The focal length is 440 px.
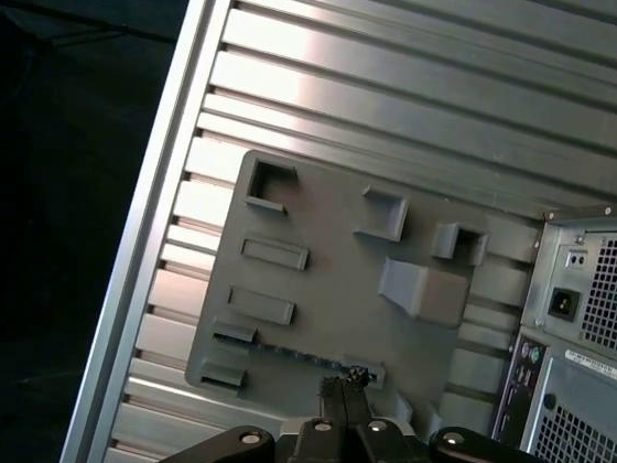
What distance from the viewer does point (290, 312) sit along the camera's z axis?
1.186ft

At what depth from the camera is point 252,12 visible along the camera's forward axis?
389 mm

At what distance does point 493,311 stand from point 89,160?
45.54 inches

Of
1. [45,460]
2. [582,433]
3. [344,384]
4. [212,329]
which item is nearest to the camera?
[344,384]

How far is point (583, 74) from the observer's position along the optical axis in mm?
385

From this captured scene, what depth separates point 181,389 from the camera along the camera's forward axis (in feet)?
1.237

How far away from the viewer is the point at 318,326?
37.2 centimetres

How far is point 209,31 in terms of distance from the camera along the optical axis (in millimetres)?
385

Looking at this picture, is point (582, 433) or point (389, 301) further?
point (389, 301)

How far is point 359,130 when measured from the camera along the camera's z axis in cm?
38.3

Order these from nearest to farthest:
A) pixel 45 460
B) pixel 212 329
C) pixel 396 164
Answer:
pixel 212 329
pixel 396 164
pixel 45 460

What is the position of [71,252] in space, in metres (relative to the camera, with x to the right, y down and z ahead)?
(-0.650, 0.059, 1.197)

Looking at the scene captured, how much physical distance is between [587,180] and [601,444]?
229mm

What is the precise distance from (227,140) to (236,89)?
45mm

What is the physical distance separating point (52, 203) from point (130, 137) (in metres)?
0.282

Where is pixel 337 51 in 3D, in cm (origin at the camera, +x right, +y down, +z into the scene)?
(2.6, -16.0, 38.5)

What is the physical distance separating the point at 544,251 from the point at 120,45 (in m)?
1.239

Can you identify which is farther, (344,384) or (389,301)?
(389,301)

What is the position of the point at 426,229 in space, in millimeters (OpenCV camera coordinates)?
(102, -1, 377)

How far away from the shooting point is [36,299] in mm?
1194

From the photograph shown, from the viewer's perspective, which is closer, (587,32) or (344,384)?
(344,384)

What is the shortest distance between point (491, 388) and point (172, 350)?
280 millimetres

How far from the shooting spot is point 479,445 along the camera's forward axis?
10.6 centimetres
